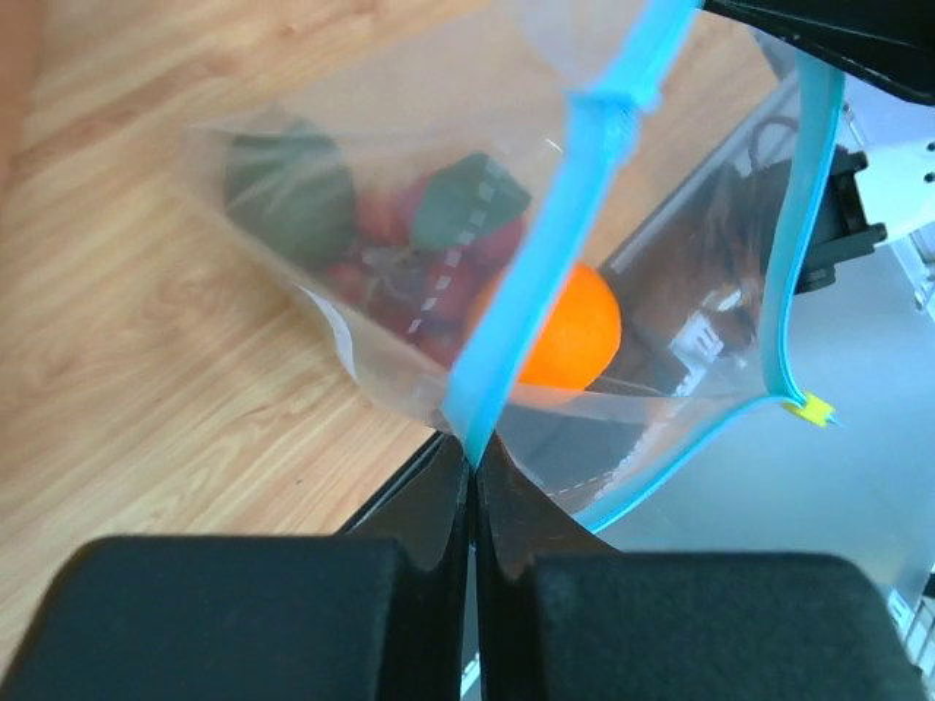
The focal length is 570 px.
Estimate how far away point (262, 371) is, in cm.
34.0
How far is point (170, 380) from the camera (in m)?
0.319
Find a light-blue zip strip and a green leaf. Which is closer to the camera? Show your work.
Light-blue zip strip: pixel (605, 110), depth ≈ 11.5 cm
Green leaf: pixel (287, 181), depth ≈ 35.4 cm
Compare the depths: 11.5 < 35.4
Closer to the camera: light-blue zip strip
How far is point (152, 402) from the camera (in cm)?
31.4
